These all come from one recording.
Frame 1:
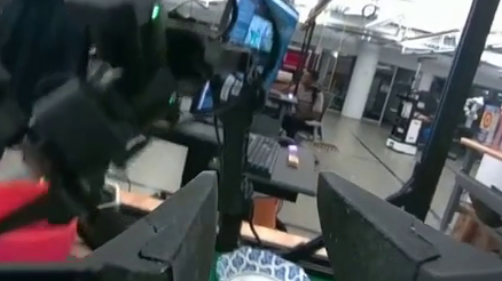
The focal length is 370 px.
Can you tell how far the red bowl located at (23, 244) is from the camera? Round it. 32 centimeters.
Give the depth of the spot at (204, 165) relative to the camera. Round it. 122 centimeters.
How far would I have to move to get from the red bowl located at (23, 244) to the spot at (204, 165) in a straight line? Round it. 91 centimeters.
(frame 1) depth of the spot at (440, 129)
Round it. 74 centimeters.
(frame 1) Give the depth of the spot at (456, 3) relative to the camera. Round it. 500 centimeters.
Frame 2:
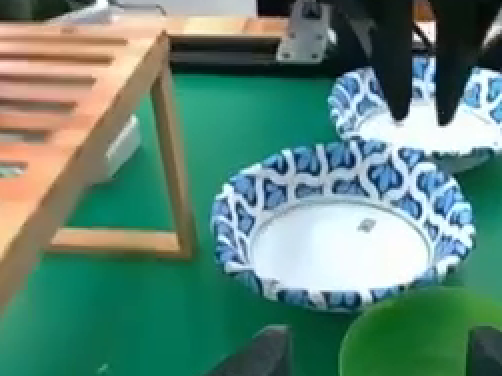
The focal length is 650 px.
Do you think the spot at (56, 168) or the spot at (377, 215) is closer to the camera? The spot at (56, 168).
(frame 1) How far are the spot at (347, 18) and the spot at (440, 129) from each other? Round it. 491 centimeters.
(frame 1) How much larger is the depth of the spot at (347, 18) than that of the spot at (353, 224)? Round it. 516 centimeters.
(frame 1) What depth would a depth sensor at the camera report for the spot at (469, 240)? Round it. 366 centimeters.
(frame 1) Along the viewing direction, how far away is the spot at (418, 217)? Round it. 79 centimeters.
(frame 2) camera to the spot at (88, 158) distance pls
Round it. 30 centimeters.
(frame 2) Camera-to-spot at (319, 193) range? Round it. 52 centimeters.
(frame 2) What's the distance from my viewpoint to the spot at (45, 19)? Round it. 53 centimeters.
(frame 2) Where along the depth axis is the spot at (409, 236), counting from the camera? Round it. 48 centimeters.
